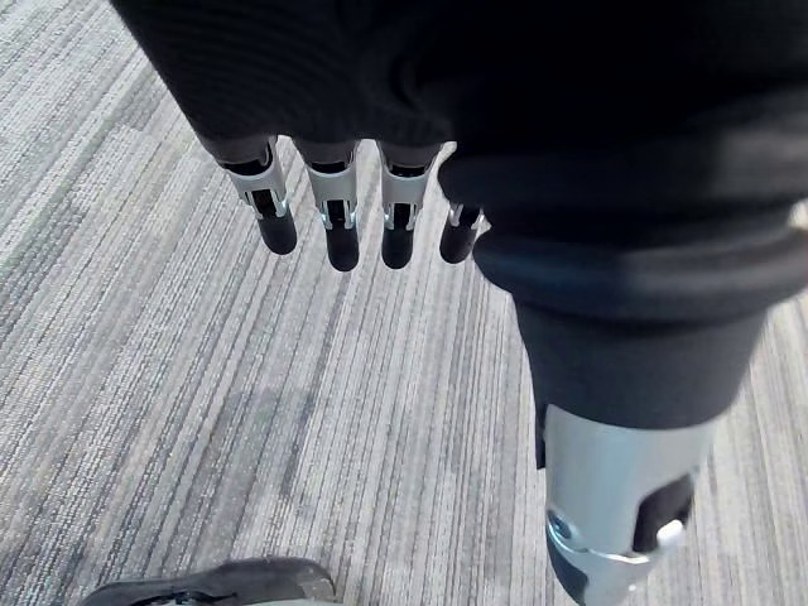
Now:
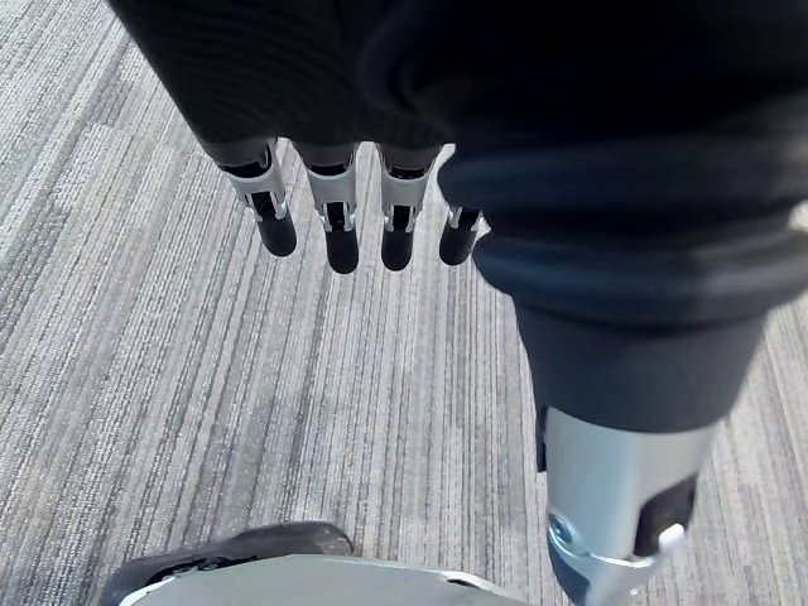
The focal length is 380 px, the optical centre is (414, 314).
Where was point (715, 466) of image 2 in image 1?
[698, 532]
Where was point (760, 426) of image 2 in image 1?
[744, 495]
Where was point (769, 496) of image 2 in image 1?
[747, 567]
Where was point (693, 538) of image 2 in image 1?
[672, 605]
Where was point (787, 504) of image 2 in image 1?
[763, 576]
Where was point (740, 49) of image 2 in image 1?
on the gripper
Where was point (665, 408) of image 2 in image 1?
on the gripper
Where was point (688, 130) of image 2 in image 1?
on the gripper
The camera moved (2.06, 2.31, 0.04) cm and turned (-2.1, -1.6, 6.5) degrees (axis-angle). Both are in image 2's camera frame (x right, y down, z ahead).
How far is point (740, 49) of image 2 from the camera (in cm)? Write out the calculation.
Same point in image 1: it moves with the camera, so can't triangulate
Depth by eye ≈ 3.8 cm
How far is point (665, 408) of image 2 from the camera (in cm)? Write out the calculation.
Same point in image 1: it moves with the camera, so can't triangulate
Depth by eye ≈ 6.4 cm
